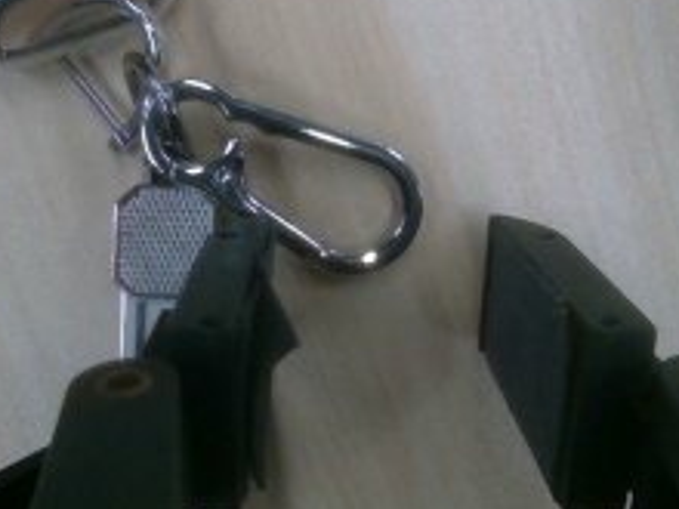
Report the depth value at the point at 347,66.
11.0 cm.
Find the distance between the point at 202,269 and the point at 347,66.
4.8 cm.
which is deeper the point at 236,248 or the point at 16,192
The point at 16,192.
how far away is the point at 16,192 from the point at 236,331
6.4 cm.
